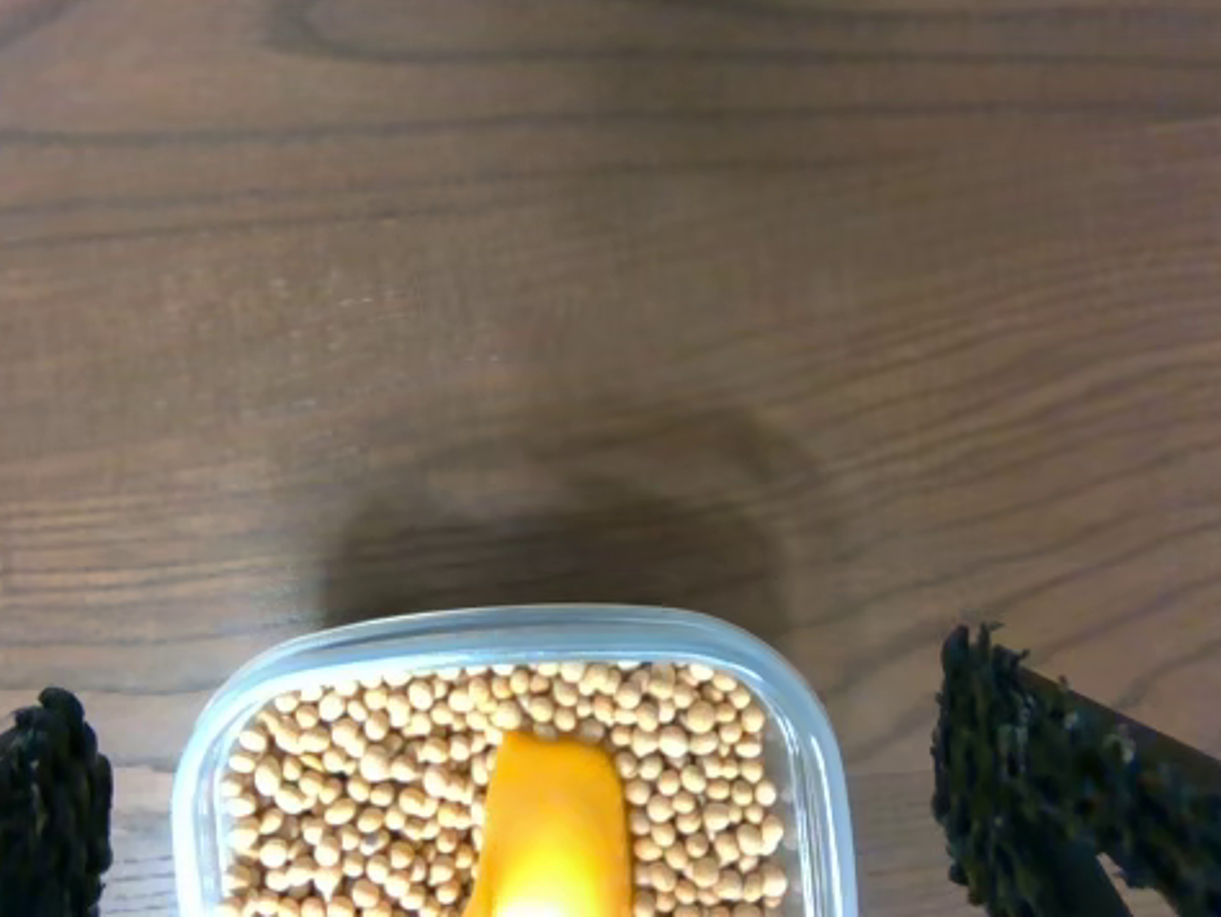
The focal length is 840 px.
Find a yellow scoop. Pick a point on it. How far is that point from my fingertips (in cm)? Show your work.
Where the fingertips would meet: at (487, 756), depth ≈ 9.5 cm
Yellow scoop: at (557, 835), depth ≈ 19.0 cm
Ahead = object depth - fingertip depth = 19.0 - 9.5 = 9.5 cm
Right of the fingertips ≈ 1.6 cm
Down from the fingertips ≈ 5.4 cm
Distance = √(ahead² + right² + down²) = √(9.5² + 1.6² + 5.4²) = 11.0 cm
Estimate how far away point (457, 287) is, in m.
0.266
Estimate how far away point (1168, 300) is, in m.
0.253
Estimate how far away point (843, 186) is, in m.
0.258
